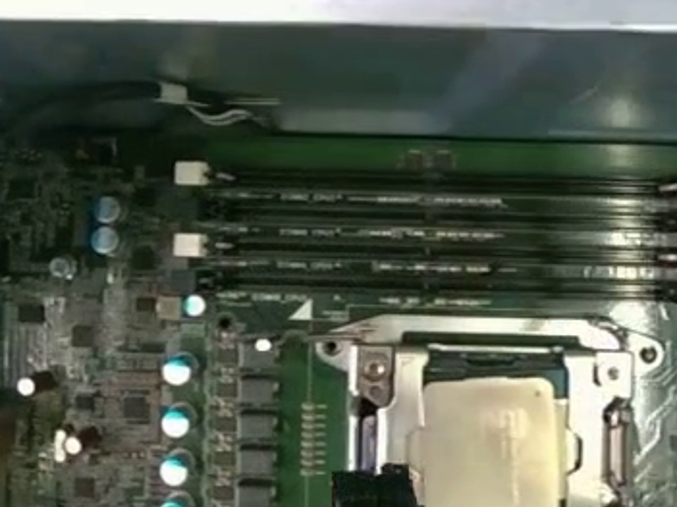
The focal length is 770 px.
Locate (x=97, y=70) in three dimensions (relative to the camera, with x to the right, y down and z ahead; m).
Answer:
(-0.052, -0.040, 0.163)

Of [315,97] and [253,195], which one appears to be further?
[253,195]

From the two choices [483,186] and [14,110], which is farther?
[483,186]

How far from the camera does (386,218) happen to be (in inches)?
9.00

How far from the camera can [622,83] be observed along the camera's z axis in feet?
0.520

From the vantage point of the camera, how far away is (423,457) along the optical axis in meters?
0.223

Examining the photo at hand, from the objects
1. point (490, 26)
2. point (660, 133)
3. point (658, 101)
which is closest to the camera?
point (490, 26)

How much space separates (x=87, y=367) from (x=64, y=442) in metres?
0.023

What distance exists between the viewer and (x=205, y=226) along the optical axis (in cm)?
21.9

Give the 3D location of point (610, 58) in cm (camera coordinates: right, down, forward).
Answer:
(4.9, -3.5, 13.7)

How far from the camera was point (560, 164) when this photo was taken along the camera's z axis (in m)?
0.228

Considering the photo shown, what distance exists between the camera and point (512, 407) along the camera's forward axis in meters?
0.222

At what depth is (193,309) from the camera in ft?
0.727

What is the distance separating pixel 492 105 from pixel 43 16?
12.5 centimetres

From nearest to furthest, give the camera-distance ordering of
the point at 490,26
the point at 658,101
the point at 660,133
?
the point at 490,26 → the point at 658,101 → the point at 660,133

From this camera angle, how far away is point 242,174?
0.227 metres

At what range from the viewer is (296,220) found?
0.228m

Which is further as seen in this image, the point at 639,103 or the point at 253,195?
the point at 253,195

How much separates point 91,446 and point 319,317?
0.077m

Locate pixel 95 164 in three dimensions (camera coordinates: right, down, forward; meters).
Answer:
(-0.073, -0.027, 0.229)

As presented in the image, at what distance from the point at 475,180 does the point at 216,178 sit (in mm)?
76

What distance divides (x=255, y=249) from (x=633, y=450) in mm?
127
